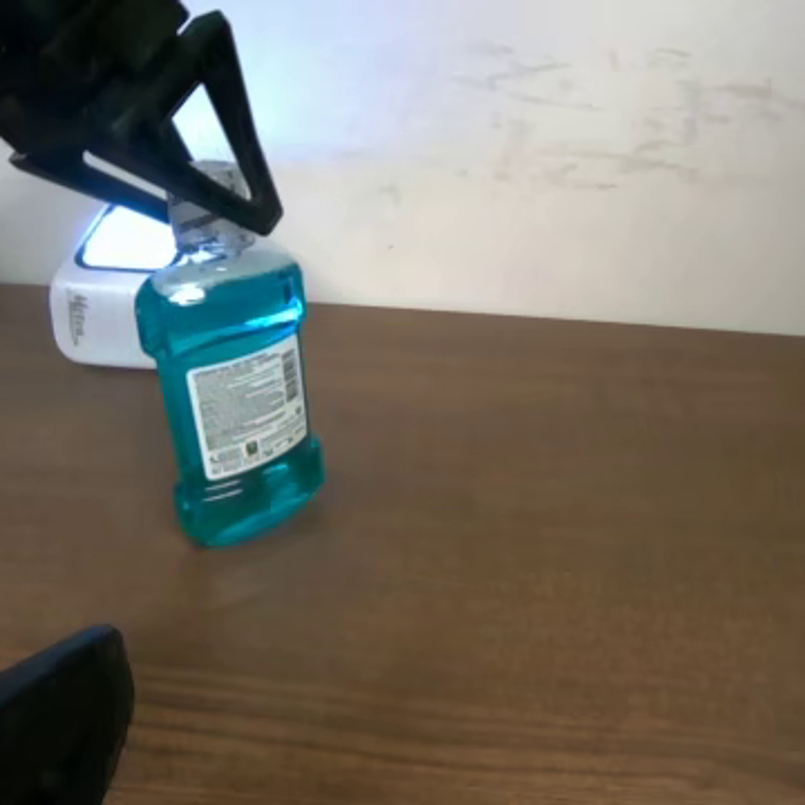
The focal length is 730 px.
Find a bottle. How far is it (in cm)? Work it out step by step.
Location: (224, 300)
Endpoints: (164, 395), (302, 379)
Span in the image = √((302 − 164)² + (395 − 379)²) = 139 px
Actual span ≈ 6.1 cm
Depth = focal length × actual span / span in the image = 730 × 6.1 / 139 = 32.0 cm
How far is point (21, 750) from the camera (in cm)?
7.3
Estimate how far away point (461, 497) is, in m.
0.404
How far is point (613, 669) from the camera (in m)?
0.305
